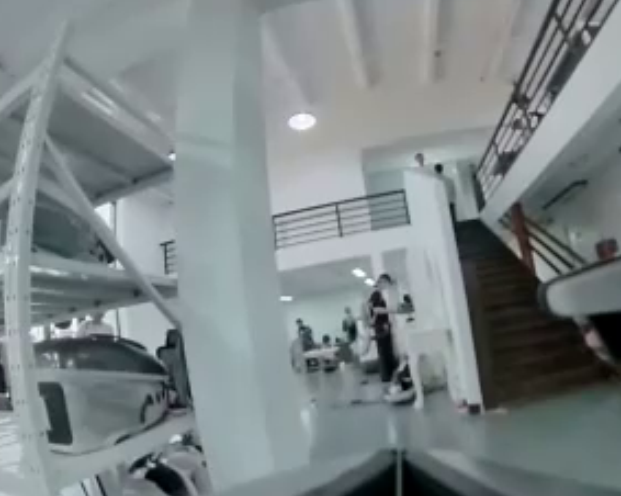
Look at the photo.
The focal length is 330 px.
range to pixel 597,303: 15.0 cm
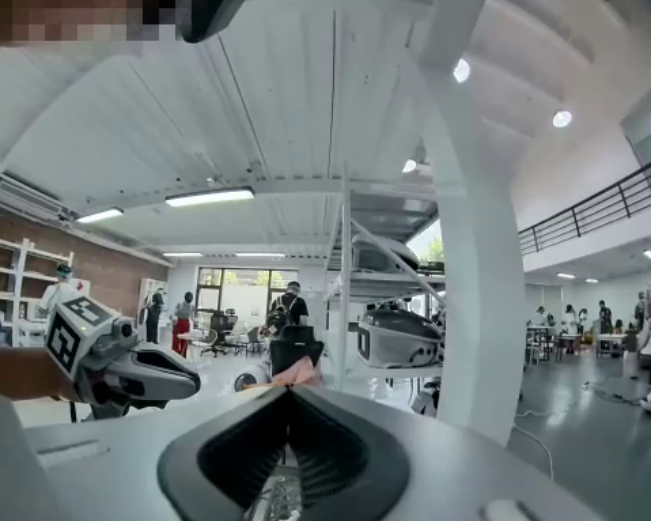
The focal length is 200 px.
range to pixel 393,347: 68.3 cm
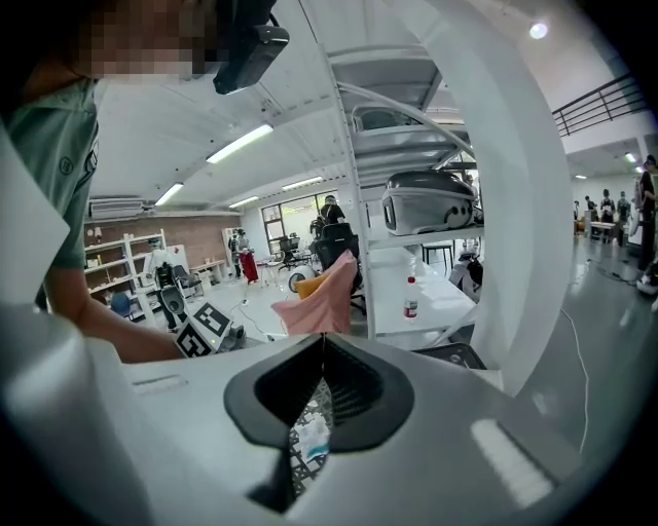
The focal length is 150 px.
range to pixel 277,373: 6.2 cm
